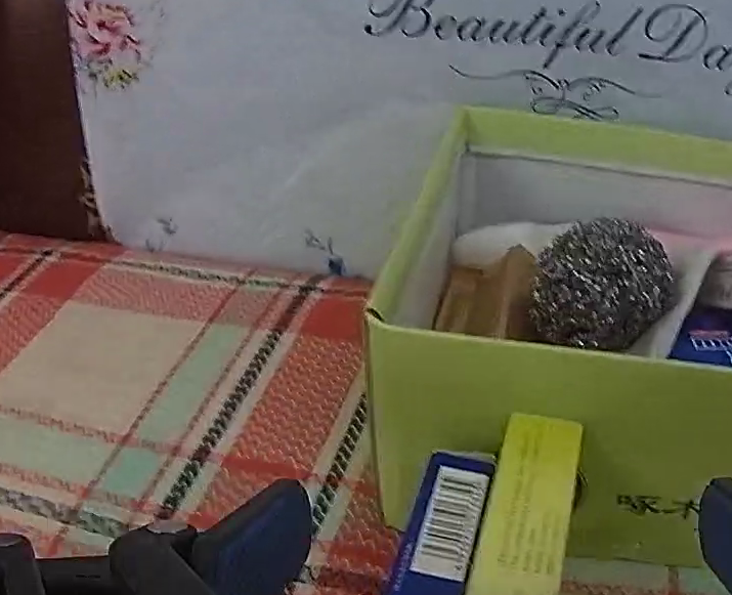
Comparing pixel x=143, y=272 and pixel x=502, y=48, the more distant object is pixel x=143, y=272.
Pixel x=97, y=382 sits 31 centimetres from the camera.
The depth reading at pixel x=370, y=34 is 32 centimetres.
